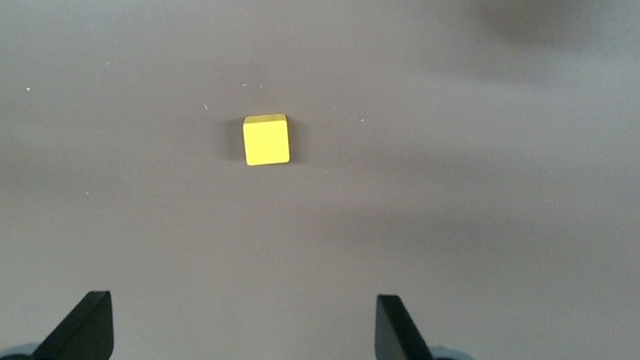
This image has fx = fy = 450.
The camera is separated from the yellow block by 20 inches.
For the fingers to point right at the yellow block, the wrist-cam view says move up.
